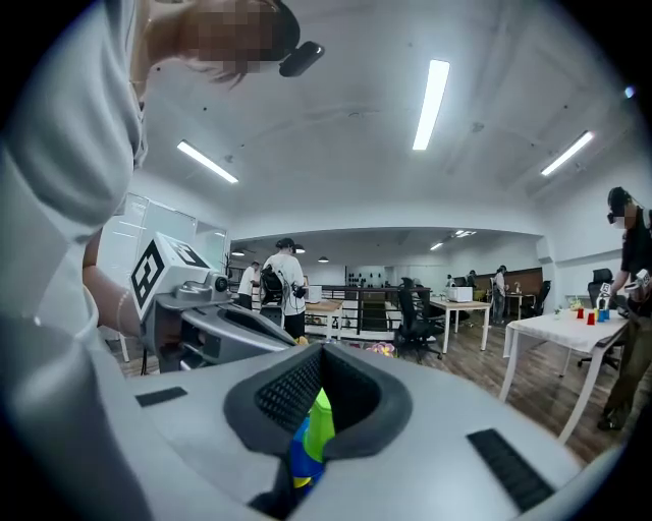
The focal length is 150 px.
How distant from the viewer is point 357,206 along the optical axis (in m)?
2.689

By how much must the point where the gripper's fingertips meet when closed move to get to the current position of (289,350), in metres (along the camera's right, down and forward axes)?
(-0.017, 0.002, -0.012)

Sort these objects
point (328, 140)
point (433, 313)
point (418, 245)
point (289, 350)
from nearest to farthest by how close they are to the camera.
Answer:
point (289, 350) < point (328, 140) < point (433, 313) < point (418, 245)

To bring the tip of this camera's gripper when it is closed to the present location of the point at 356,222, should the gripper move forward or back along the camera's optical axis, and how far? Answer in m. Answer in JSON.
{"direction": "forward", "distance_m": 2.590}

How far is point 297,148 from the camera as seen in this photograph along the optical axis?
2.214m

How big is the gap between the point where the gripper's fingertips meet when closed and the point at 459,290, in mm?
2909

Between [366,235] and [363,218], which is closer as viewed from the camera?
[363,218]

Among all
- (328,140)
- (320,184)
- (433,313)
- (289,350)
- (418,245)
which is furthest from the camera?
(418,245)

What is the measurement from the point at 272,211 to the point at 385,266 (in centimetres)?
355.5

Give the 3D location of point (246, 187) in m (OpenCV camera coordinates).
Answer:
(-1.891, -1.903, 3.181)

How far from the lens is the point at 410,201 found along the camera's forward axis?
247.7 cm

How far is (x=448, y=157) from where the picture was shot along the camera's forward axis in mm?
1940

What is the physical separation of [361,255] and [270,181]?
3229 millimetres

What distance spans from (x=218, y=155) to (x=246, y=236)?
1823 millimetres

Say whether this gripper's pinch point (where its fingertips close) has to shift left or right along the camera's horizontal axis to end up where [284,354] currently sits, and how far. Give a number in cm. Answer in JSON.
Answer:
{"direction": "left", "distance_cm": 1.9}

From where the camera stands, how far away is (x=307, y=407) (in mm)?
83

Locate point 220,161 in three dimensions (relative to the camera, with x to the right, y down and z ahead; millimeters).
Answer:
(-2040, -2071, 2294)

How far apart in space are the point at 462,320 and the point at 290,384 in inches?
172.80

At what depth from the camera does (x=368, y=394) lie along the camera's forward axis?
62 millimetres

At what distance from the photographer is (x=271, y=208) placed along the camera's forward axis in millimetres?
3138

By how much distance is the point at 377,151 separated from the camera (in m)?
2.152

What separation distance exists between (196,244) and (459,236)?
7241 mm

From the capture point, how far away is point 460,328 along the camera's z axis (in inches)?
104.22

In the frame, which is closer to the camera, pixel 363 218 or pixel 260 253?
pixel 363 218

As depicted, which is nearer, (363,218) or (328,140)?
(328,140)

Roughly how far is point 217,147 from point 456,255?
22.539 ft

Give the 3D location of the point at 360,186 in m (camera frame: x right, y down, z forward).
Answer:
(0.647, -1.522, 2.658)
